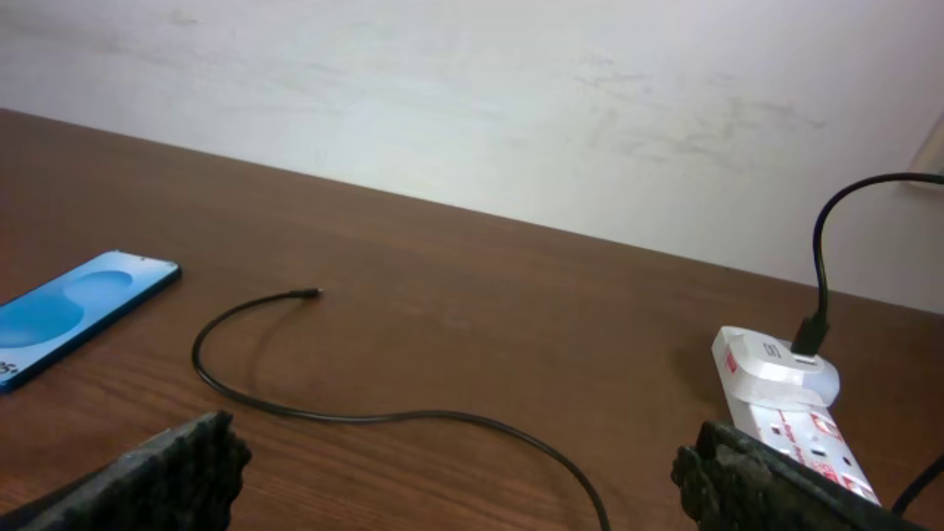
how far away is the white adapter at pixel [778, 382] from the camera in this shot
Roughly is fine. Approximately 32 centimeters
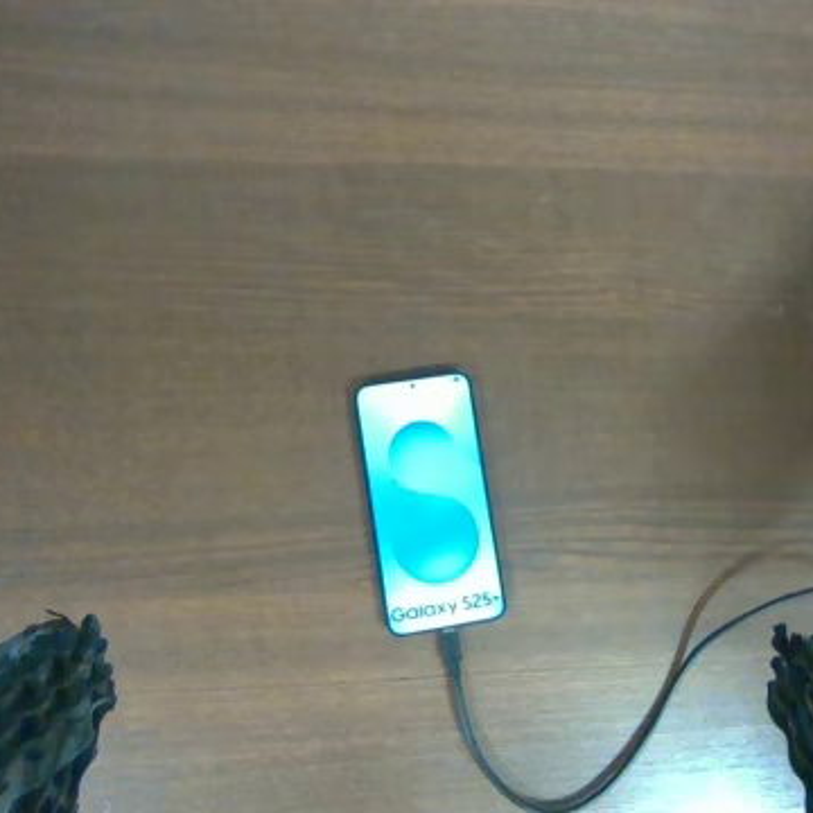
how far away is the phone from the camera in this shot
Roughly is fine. Approximately 46 centimeters
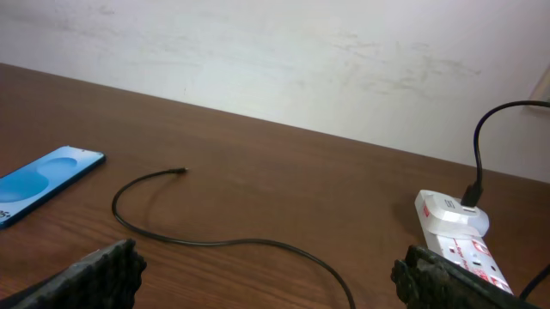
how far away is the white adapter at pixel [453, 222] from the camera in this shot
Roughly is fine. Approximately 32 centimeters
